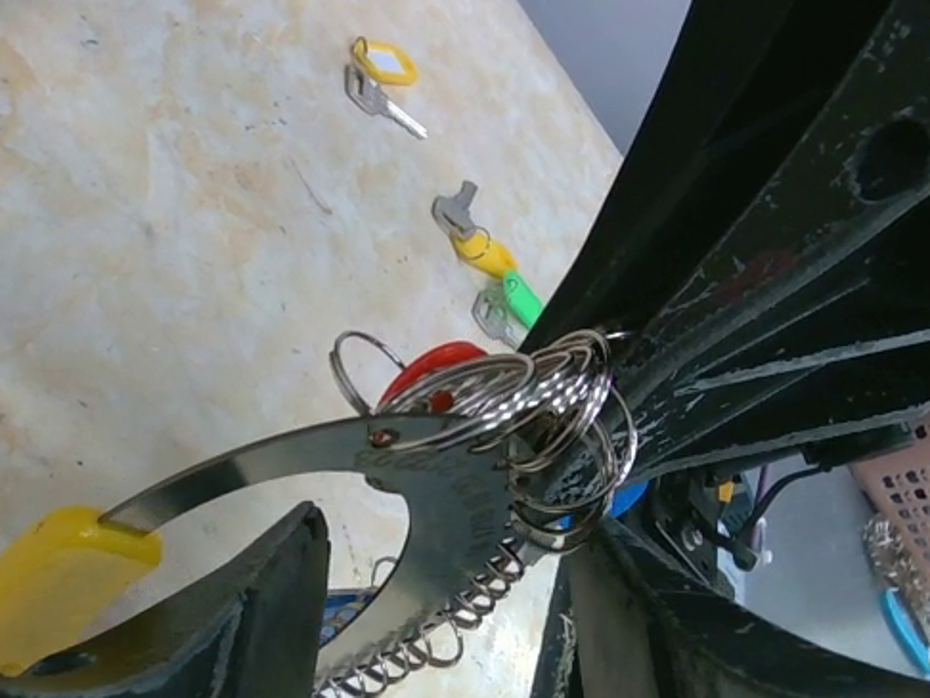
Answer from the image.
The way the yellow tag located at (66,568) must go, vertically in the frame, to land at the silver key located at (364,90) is up.
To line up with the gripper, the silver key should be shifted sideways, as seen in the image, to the right.
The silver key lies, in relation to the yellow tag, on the right side of it in the image.
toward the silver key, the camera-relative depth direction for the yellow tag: farther
